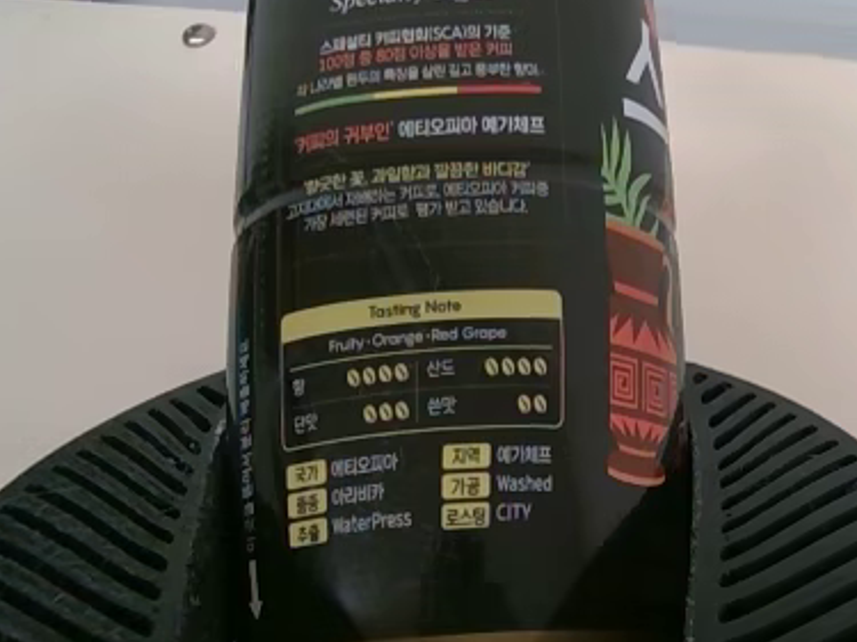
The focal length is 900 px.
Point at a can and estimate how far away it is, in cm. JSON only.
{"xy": [455, 325], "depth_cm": 9.8}
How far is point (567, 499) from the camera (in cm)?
9.6
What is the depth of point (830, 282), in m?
0.265
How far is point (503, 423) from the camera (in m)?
0.096
